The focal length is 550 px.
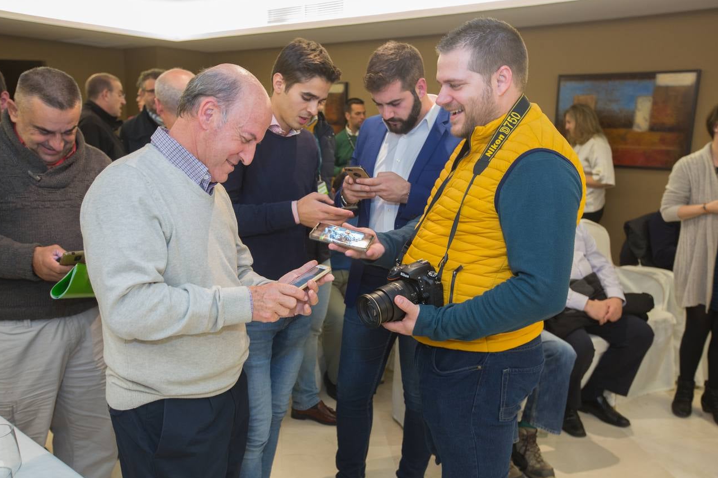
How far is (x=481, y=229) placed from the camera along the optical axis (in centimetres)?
140

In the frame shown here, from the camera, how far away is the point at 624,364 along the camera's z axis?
10.4 feet

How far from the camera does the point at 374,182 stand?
205 cm

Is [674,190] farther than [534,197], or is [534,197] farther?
[674,190]

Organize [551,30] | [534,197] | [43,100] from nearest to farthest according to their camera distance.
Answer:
1. [534,197]
2. [43,100]
3. [551,30]

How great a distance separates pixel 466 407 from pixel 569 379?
1.68 m

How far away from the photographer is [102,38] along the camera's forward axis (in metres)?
7.01

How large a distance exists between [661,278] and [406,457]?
2.39 m

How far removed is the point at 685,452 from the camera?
2.87 metres

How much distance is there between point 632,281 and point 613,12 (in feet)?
8.70

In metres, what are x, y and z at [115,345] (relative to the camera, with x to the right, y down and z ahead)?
(-0.58, 0.26, 1.32)

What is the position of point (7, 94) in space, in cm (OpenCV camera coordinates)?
(-137, -56, 215)

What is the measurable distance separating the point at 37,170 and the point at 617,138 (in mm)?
5289

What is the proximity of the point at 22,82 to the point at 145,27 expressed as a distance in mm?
5369

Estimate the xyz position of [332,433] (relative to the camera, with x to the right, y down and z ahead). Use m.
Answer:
(-0.14, 1.04, 2.95)

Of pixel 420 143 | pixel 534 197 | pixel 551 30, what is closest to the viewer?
pixel 534 197

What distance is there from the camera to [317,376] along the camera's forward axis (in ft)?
10.9

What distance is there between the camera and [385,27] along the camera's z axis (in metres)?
5.74

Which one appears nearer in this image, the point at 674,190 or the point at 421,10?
the point at 674,190

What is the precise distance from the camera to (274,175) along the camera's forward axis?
77.1 inches

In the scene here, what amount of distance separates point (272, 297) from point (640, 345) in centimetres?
262

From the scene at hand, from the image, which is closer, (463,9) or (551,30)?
(463,9)

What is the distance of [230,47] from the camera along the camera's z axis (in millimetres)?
7543
